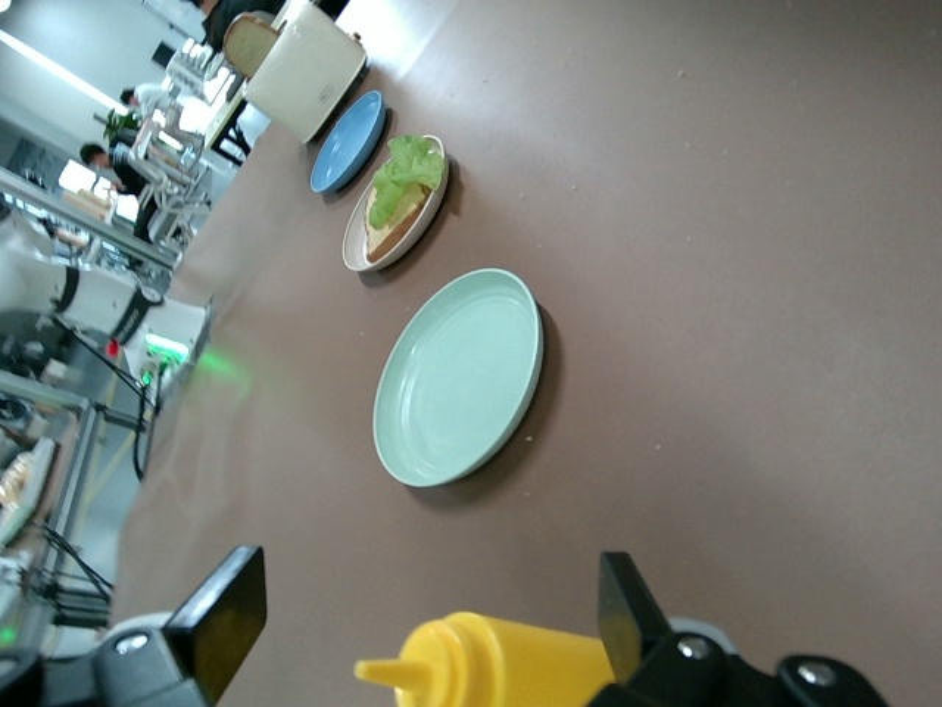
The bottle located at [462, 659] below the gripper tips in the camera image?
yes
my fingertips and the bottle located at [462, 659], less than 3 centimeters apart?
no
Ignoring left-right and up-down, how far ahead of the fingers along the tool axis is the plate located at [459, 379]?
about 34.4 centimeters
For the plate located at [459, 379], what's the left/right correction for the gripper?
0.1 centimeters to the right
